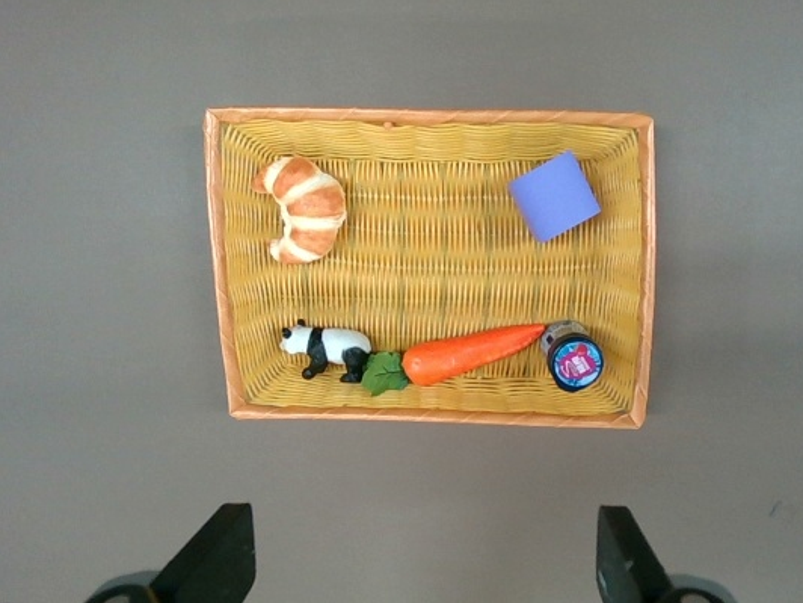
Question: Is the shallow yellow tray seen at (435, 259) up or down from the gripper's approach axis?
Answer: up

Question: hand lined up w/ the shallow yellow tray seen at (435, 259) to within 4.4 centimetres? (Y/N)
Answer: N

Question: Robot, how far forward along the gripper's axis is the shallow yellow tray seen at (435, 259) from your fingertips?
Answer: 430 millimetres

